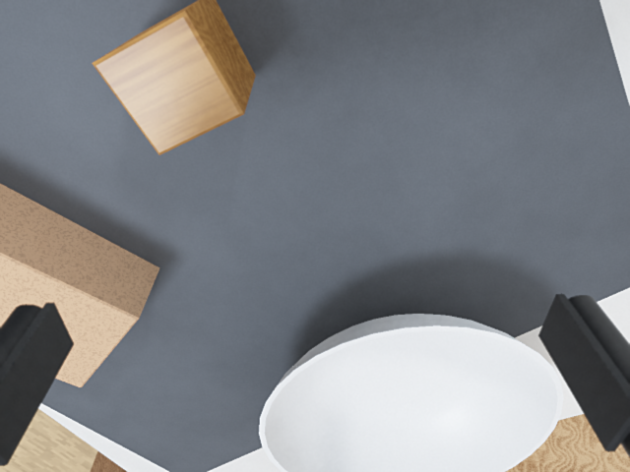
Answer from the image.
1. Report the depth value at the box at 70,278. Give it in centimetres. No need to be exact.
19 cm
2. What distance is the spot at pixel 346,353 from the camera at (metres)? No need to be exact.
0.26 m
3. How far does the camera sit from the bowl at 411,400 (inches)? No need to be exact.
12 in
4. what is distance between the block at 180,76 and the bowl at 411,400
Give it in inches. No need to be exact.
10 in
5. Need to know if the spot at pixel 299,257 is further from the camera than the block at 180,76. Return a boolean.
True
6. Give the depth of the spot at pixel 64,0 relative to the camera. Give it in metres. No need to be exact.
0.15 m
